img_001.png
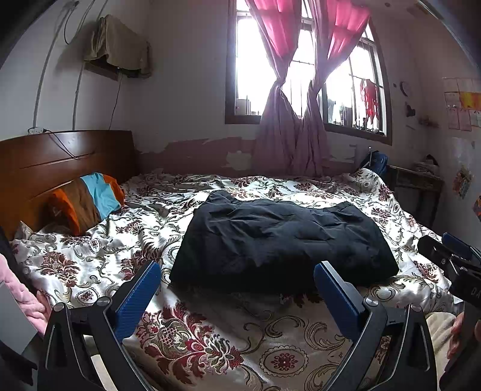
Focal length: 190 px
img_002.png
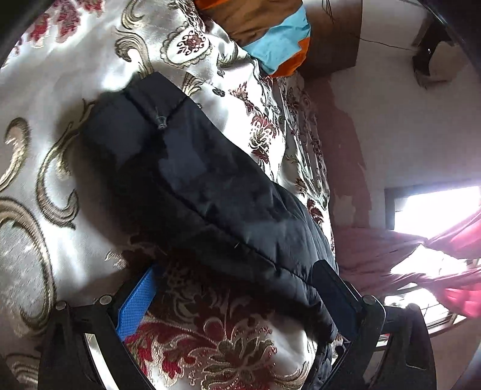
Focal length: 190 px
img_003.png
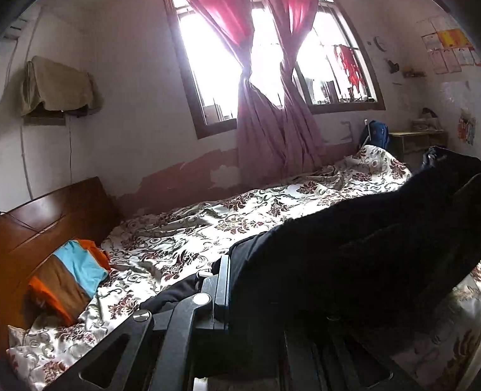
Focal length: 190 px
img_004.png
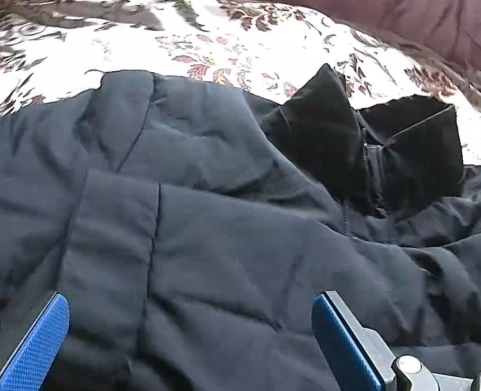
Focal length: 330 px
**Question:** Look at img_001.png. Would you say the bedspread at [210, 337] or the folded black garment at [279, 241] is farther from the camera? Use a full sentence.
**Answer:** Of the bedspread at [210, 337] and the folded black garment at [279, 241], the camera is farther from the folded black garment.

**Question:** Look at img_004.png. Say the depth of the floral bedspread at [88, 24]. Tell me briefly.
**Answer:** The floral bedspread at [88, 24] sits 2.0 feet from the camera.

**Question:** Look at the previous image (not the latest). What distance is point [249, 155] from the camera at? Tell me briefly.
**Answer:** The distance between the lens and point [249, 155] is 4.6 feet.

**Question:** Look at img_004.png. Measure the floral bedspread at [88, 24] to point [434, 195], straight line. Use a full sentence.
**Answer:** Point [434, 195] lies at a distance from the floral bedspread at [88, 24] of about 2.4 feet.

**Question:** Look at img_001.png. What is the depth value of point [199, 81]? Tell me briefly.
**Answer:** The camera is separated from point [199, 81] by 4.5 feet.

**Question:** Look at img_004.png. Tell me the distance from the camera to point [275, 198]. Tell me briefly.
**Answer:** The depth of point [275, 198] is 0.8 feet.

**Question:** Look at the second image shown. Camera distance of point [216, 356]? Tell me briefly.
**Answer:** Point [216, 356] has a depth from the camera of 0.3 feet.

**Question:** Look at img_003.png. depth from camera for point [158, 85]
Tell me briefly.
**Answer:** The image puts point [158, 85] at a depth of 4.2 feet.

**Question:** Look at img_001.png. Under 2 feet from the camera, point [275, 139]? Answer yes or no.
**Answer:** no

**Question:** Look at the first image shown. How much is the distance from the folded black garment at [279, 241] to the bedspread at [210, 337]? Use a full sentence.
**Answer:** In the real scene, the folded black garment at [279, 241] and the bedspread at [210, 337] are separated by 0.7 feet, point to point.

